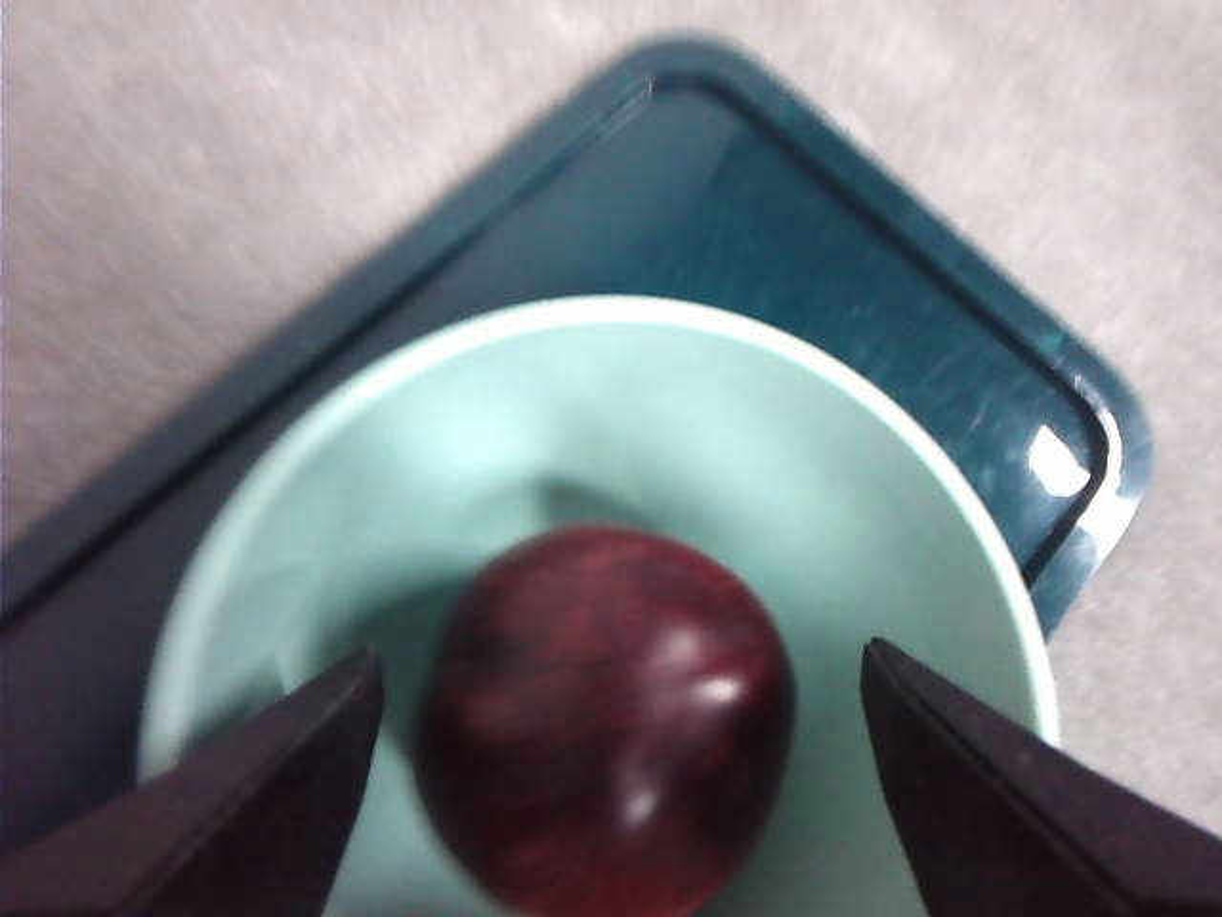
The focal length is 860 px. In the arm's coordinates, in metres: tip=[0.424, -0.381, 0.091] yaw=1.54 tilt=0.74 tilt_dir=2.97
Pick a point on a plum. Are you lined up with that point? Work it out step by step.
Plum: at (602, 719)
Where the gripper would land, going straight down: (632, 668)
Error right in the image ≈ -0.005 m
Error up in the image ≈ -0.008 m
Image right, in the arm's axes = (cos(yaw), sin(yaw)) = (cos(1.54), sin(1.54)) = (0.031, 1.000)
Image up, in the arm's axes = (-sin(yaw), cos(yaw)) = (-1.000, 0.031)
Move = error right × image right + error up × image up = -0.005 × (0.031, 1.000) + (-0.008) × (-1.000, 0.031) = (0.008, -0.005) m
New position = tip + move = (0.424, -0.381) + (0.008, -0.005) = (0.432, -0.386) m
Distance to move = √(0.008² + (-0.005)²) = 0.009 m
Lined up (within 0.02 m)? 0.009 < 0.02, so yes
